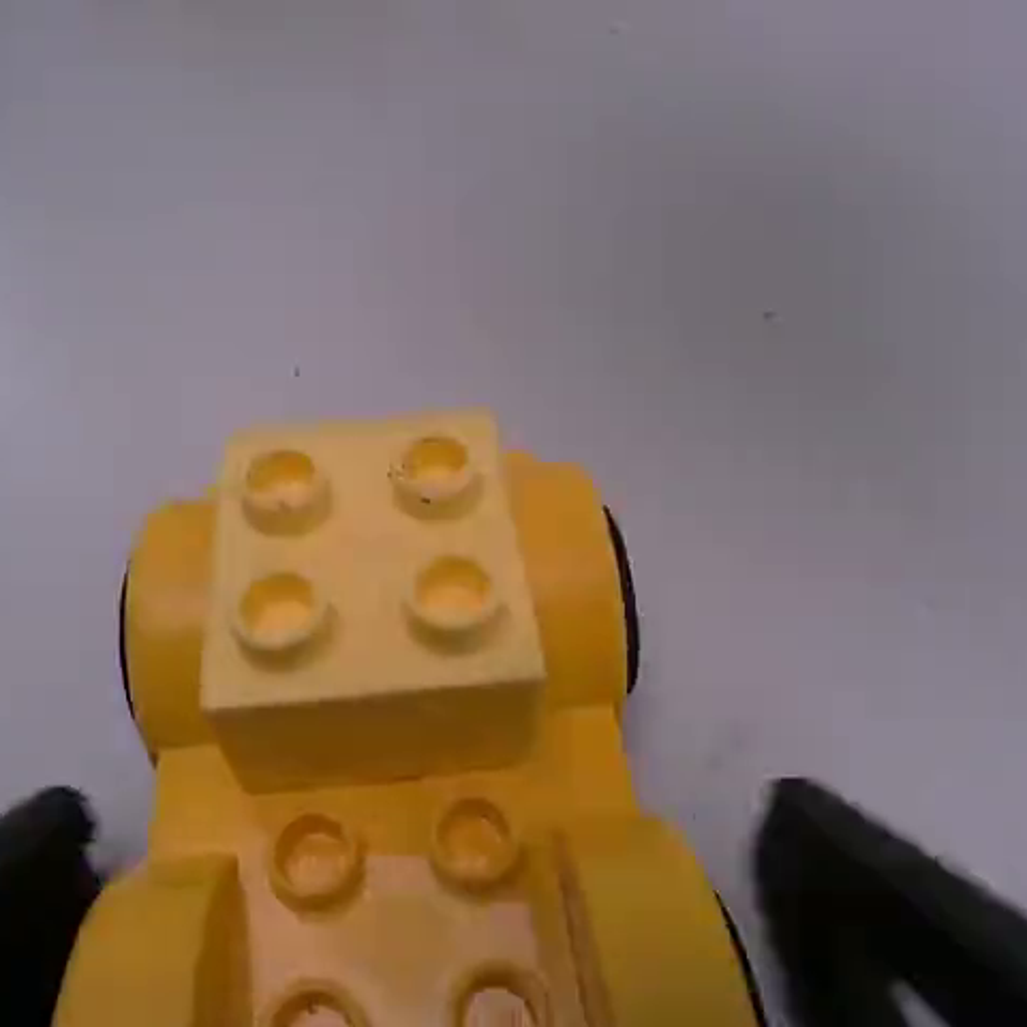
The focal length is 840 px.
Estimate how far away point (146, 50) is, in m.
0.28
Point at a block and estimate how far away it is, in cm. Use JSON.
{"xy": [371, 647], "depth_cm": 7.7}
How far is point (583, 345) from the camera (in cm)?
16.6
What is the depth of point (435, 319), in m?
0.17
